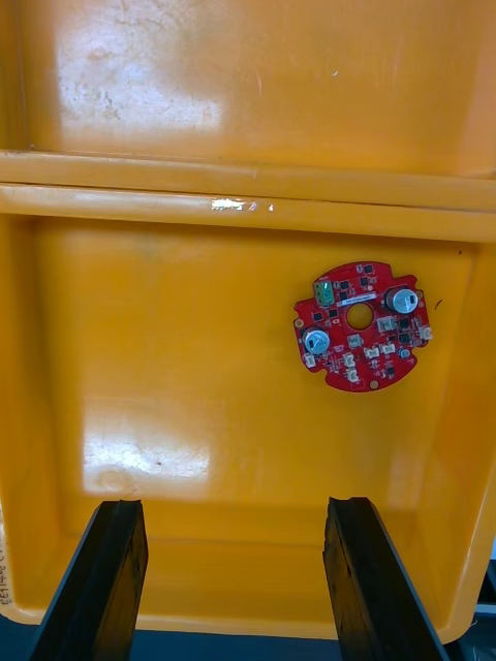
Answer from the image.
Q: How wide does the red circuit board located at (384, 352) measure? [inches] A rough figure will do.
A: 4 inches
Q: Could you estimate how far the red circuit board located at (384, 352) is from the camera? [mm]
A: 276 millimetres
